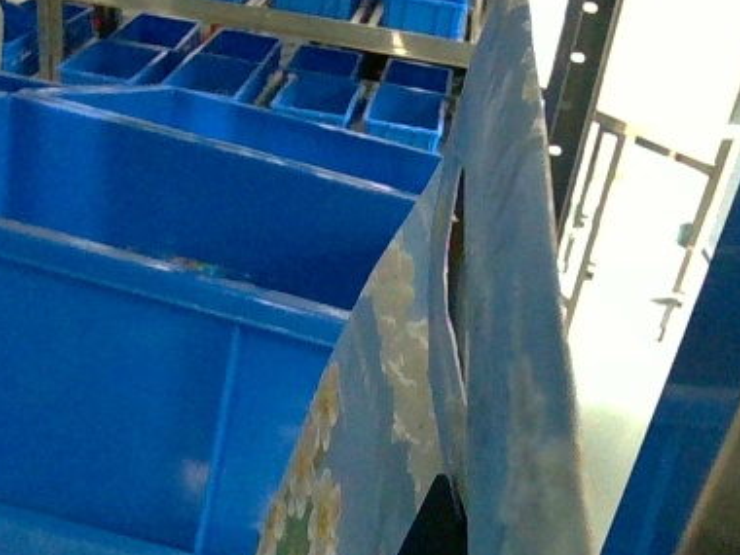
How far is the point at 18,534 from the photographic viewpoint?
38.7cm

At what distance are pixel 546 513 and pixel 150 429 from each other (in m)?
0.33

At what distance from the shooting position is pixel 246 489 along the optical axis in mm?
373

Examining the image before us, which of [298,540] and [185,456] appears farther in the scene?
[185,456]

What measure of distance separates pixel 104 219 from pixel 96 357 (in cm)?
36.9

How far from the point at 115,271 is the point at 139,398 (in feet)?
0.20

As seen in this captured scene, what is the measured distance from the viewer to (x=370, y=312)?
148mm

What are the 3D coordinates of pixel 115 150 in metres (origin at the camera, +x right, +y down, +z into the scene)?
(-0.219, -0.109, 0.688)

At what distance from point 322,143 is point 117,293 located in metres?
0.63

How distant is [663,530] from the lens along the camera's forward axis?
7.74 inches

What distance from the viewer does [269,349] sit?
0.35m

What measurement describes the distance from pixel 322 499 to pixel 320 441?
1.3cm

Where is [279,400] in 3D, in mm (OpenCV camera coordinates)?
(-41, 56, 356)

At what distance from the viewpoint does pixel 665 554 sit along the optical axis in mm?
192

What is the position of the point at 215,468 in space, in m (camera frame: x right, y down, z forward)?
(-0.073, 0.092, 0.371)

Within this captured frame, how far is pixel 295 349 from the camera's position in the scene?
34.7 cm

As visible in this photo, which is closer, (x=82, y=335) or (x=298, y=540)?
(x=298, y=540)

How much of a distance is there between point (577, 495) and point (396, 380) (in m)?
0.06

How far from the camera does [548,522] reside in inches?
2.76

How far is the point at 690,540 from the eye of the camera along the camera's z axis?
0.600ft
